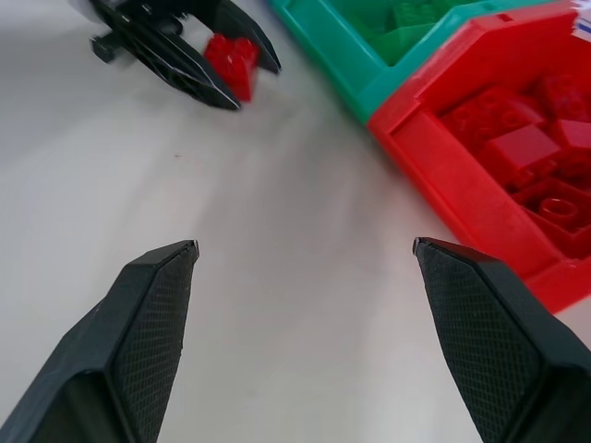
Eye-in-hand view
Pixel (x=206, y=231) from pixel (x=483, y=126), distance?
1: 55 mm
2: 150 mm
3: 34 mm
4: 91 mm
2
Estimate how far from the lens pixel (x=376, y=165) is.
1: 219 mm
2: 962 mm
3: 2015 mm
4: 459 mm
1
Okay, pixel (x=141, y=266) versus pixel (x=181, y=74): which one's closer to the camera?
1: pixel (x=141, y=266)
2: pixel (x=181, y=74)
1
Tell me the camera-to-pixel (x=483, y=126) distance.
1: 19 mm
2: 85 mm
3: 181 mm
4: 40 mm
3
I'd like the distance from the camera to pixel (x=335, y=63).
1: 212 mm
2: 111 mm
1
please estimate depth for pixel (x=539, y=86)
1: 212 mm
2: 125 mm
1
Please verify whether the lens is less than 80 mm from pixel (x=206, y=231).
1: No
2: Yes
1
